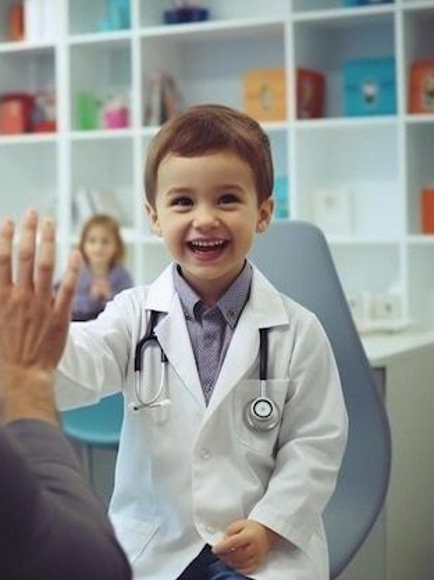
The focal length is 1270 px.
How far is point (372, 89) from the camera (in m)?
4.594
